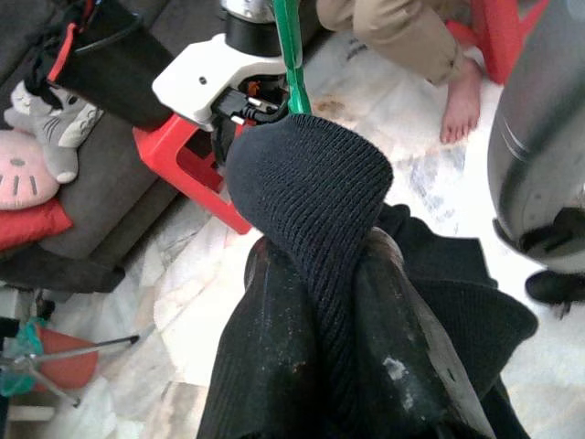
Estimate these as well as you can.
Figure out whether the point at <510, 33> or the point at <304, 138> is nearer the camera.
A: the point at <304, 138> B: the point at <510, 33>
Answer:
A: the point at <304, 138>
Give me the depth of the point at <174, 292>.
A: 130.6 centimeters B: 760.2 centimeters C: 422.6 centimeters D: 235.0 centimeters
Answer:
A: 130.6 centimeters
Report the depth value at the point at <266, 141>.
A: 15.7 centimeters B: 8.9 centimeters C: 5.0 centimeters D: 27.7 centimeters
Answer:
B: 8.9 centimeters
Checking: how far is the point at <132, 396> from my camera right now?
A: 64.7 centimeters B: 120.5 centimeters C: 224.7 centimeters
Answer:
B: 120.5 centimeters
